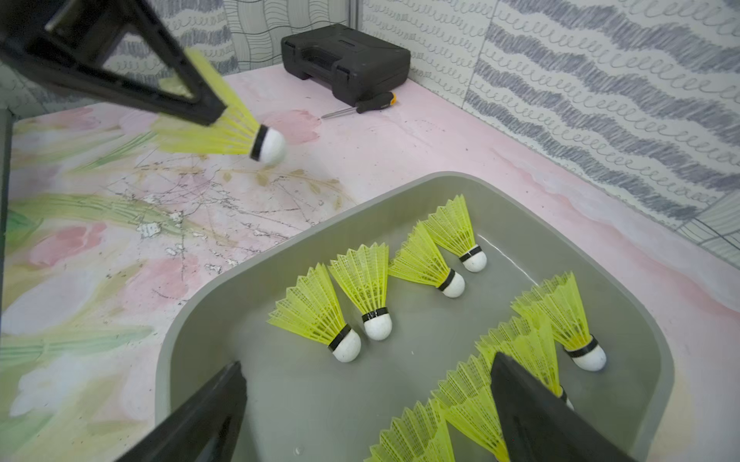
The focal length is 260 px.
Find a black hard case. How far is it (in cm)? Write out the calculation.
Position in the image: (344, 59)
Opposite edges: (281, 42), (398, 86)
Apparent span = sqrt((398 - 281)**2 + (86 - 42)**2) = 125 px
Real span ~ 26.8 cm
Depth = focal length * real span / apparent span = 260 * 26.8 / 125 = 55.7 cm
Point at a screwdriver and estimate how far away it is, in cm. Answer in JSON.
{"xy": [361, 108], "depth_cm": 50.4}
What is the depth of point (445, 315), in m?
0.269
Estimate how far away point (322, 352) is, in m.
0.239
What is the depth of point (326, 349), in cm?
24.1
